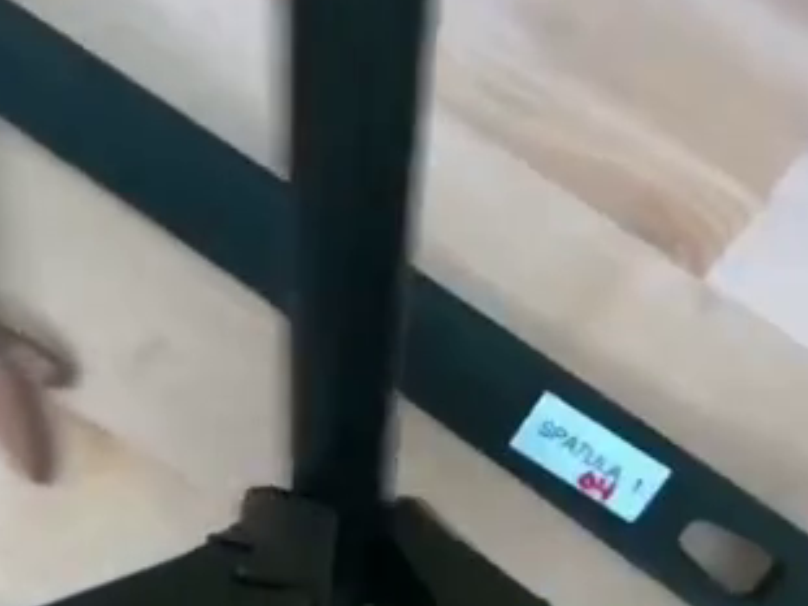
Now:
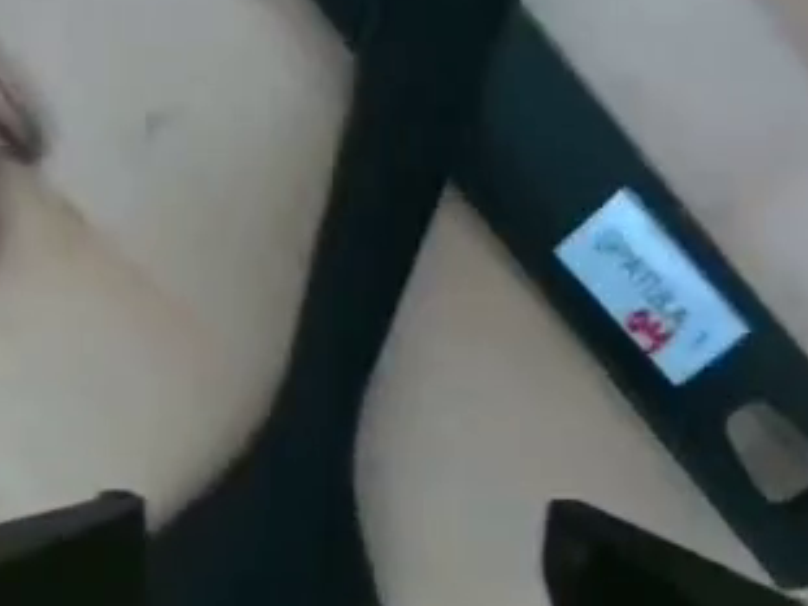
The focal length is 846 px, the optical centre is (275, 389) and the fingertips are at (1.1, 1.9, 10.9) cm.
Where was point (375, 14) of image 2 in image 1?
[299, 297]
